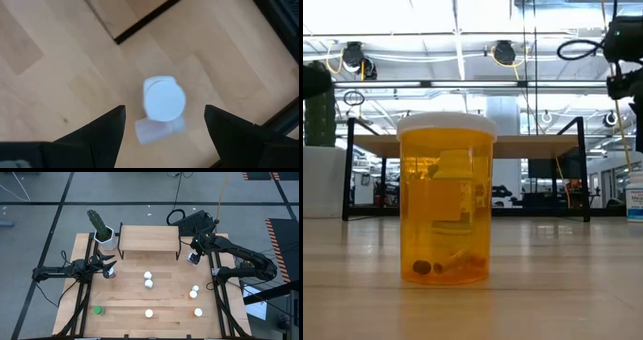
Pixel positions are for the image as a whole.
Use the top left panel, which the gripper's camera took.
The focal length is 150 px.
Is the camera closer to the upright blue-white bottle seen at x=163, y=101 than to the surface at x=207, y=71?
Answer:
yes
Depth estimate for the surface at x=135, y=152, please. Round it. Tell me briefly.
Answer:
Its depth is about 22cm.
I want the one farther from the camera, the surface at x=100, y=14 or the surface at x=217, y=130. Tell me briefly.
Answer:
The surface at x=100, y=14, it's more distant.
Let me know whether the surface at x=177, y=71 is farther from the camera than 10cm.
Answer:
yes
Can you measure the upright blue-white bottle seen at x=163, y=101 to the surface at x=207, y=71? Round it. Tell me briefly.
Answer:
Close to 12cm.
